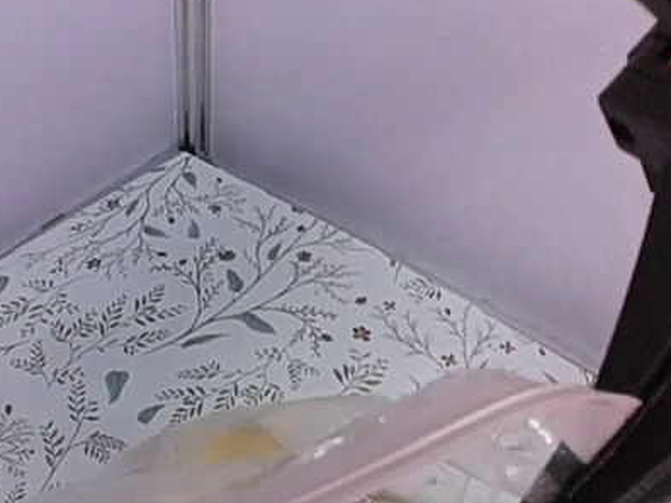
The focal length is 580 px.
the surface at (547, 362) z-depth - 50 centimetres
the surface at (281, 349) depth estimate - 47 centimetres
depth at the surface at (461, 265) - 60 centimetres
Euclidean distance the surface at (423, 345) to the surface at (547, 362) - 12 centimetres
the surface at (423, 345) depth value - 49 centimetres
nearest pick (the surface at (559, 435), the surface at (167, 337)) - The surface at (559, 435)
